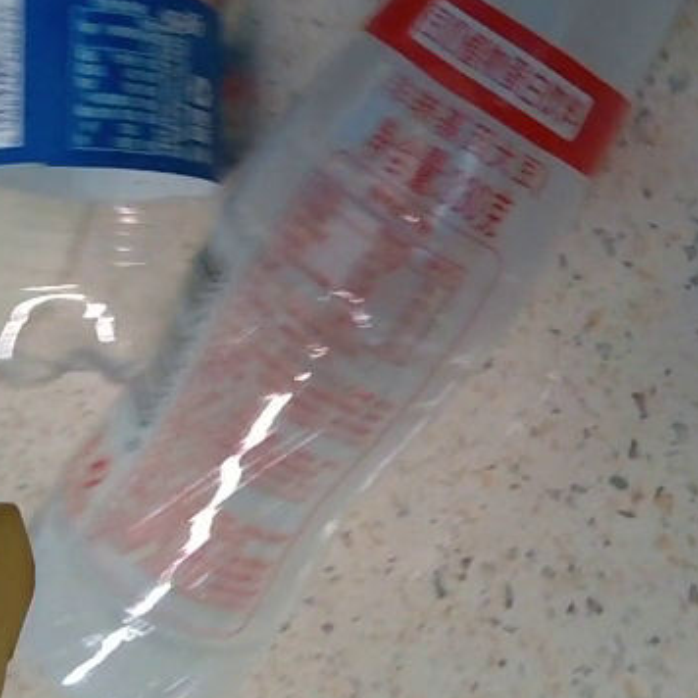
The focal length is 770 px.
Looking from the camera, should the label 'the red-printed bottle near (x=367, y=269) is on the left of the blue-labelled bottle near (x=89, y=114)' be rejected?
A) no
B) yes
B
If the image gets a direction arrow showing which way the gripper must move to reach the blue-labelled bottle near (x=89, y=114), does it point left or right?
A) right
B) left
B
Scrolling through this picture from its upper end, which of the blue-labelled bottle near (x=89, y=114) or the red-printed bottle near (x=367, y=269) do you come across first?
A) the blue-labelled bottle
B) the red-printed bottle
A
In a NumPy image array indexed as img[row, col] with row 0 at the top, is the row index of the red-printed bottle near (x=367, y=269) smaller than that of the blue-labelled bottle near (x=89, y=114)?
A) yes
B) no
B
